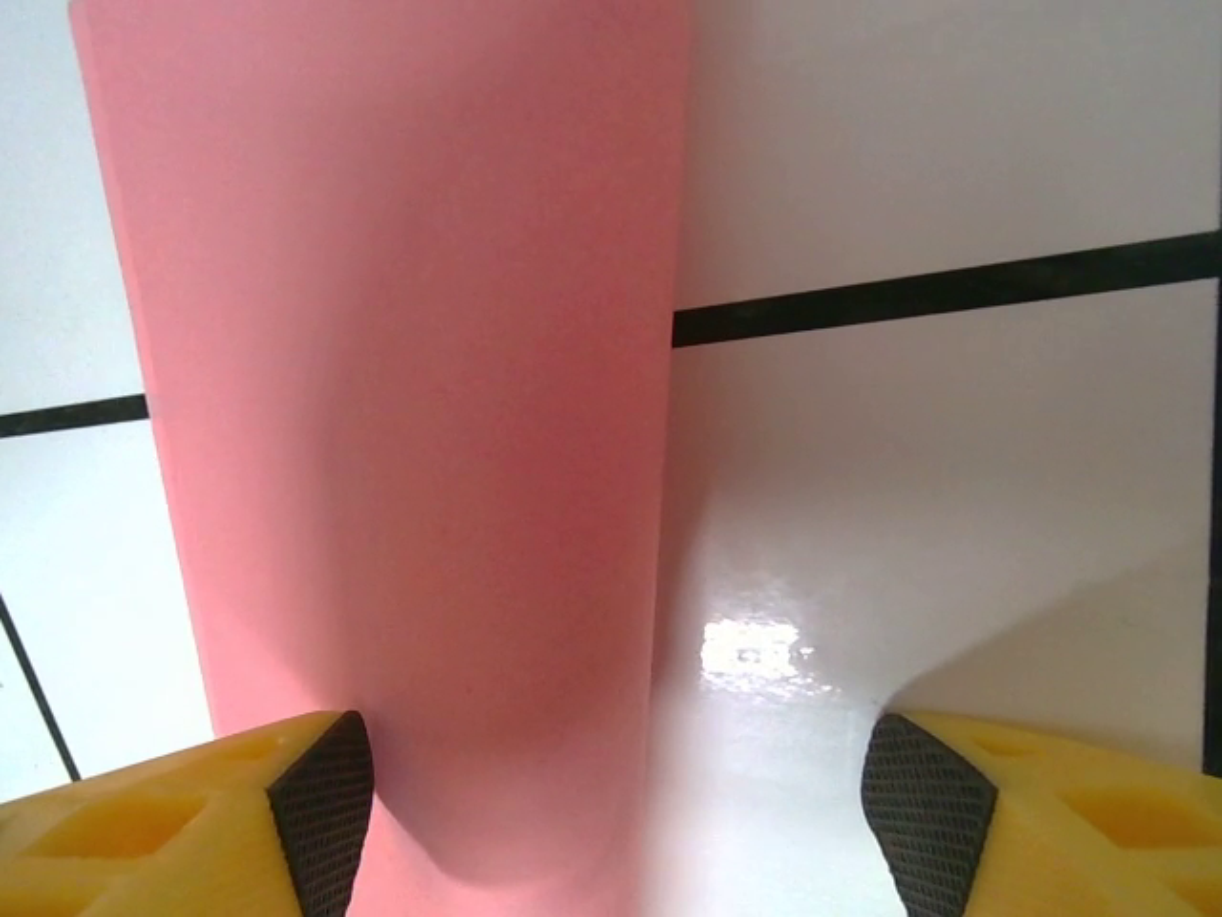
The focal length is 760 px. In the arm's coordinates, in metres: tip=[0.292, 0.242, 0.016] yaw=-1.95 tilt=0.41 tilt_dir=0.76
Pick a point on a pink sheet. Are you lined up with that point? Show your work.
Pink sheet: pixel (396, 211)
Where the gripper would land: (644, 715)
Error right in the image ≈ -0.026 m
Error up in the image ≈ 0.064 m
Image right, in the arm's axes = (cos(yaw), sin(yaw)) = (cos(-1.95), sin(-1.95)) = (-0.370, -0.929)
Image up, in the arm's axes = (-sin(yaw), cos(yaw)) = (0.929, -0.370)
Move = error right × image right + error up × image up = -0.026 × (-0.370, -0.929) + 0.064 × (0.929, -0.370) = (0.069, 0.000) m
Goal = tip + move = (0.292, 0.242) + (0.069, 0.000) = (0.361, 0.242) m
Distance to move = √(0.069² + 0.000²) = 0.069 m
Lined up (within 0.02 m)? 0.069 ≥ 0.02, so no
